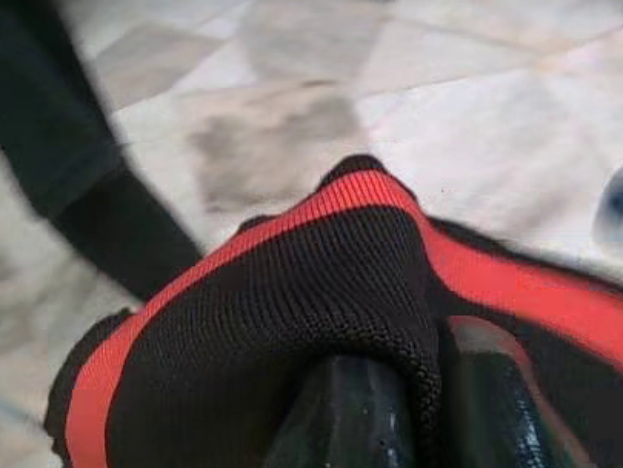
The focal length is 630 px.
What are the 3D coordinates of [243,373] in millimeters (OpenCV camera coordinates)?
(-9, 19, 83)

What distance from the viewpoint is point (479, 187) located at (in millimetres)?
968

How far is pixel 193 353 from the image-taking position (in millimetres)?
92

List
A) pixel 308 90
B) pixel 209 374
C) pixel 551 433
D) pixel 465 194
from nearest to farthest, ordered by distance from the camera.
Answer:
pixel 551 433
pixel 209 374
pixel 465 194
pixel 308 90

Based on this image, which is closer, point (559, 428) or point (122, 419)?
point (559, 428)

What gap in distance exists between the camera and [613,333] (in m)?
0.114

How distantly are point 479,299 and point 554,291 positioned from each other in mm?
15

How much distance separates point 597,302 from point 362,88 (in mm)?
1088

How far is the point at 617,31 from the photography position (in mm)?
1091

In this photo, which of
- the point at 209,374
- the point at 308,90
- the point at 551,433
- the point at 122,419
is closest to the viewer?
the point at 551,433

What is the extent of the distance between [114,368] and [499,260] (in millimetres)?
75

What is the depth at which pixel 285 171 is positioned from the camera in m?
1.087

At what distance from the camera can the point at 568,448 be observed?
0.202 feet

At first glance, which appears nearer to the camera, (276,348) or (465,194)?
(276,348)

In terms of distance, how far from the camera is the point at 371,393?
0.216ft

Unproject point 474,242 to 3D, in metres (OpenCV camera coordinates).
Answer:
(0.031, 0.002, 0.118)

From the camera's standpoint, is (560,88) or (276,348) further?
(560,88)

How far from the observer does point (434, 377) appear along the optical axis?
0.234ft

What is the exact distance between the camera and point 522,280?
11.6 cm

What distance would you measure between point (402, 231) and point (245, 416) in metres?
0.036

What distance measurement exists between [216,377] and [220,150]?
1.096 metres

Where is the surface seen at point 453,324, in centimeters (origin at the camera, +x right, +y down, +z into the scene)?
(1.9, 1.2, 8.3)
